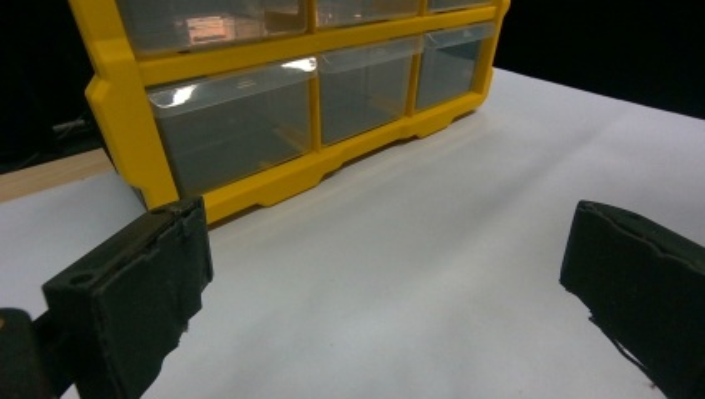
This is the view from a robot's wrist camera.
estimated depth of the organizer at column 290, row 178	28.8 cm
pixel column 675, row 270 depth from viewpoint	6.0 cm
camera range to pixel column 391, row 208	29.1 cm
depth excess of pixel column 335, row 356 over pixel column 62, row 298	13.3 cm
